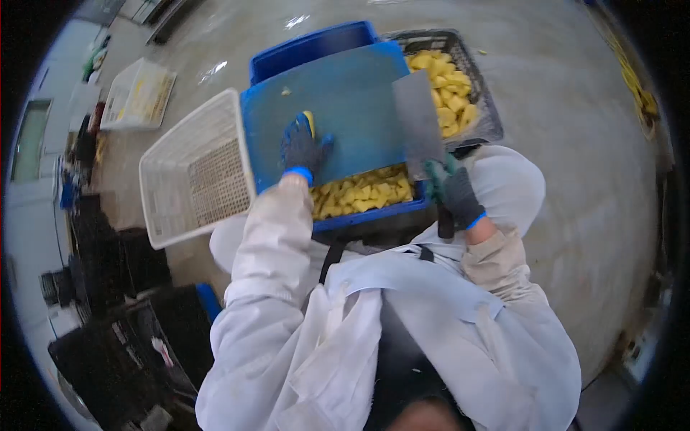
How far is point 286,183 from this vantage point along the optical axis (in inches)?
14.79

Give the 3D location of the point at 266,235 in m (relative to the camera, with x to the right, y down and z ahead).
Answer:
(-0.112, 0.022, 0.299)

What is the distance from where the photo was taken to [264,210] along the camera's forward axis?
0.32m

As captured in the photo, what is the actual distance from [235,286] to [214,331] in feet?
0.25

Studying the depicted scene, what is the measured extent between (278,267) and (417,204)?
14.99 inches

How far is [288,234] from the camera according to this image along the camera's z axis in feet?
1.04

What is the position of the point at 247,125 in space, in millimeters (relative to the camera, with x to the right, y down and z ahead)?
(-268, -262, 527)

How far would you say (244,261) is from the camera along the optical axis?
0.28m

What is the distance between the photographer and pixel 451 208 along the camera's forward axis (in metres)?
0.34

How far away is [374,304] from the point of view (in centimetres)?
20.8

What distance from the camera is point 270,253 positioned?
0.29 metres

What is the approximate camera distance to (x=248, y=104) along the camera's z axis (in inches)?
20.37

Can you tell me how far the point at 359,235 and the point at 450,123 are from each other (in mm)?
471

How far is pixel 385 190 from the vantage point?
0.55 meters

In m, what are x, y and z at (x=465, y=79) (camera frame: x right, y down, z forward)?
(0.390, -0.457, 0.527)

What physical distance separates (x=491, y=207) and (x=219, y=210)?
3.263ft

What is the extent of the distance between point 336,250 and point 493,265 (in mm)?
328
